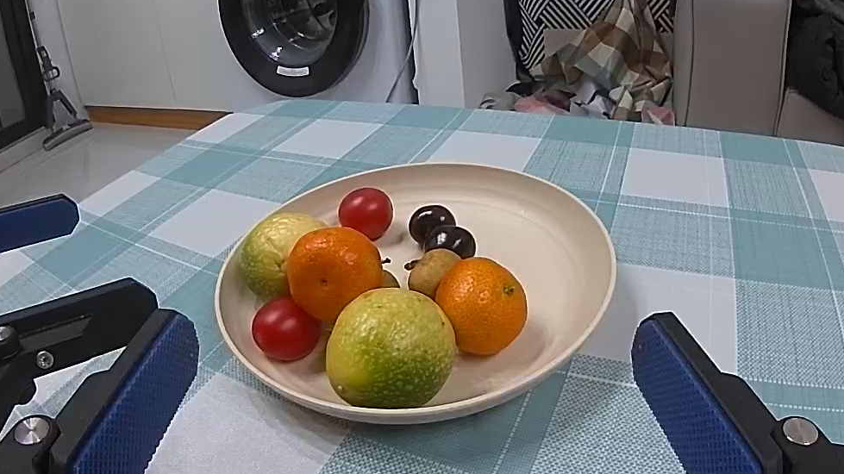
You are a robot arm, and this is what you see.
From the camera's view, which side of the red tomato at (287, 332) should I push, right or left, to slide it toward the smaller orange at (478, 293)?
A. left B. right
A. left
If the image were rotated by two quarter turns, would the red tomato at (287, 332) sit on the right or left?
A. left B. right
B. right
